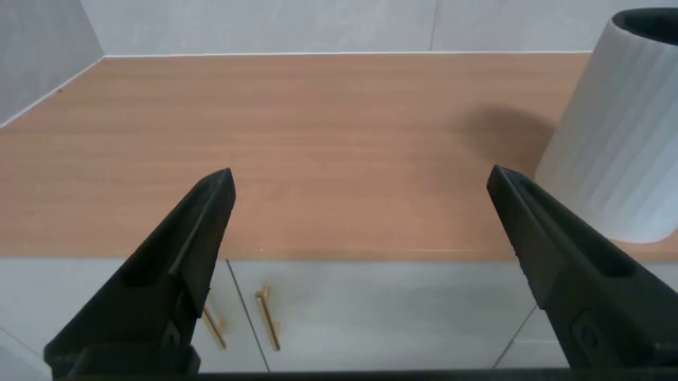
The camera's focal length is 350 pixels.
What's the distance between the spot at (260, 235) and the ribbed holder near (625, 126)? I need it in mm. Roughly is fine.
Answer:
378 mm
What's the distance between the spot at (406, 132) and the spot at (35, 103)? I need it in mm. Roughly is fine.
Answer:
689 mm
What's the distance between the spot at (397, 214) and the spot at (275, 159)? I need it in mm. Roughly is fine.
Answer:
195 mm
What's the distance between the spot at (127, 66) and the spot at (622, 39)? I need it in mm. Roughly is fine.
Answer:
891 mm
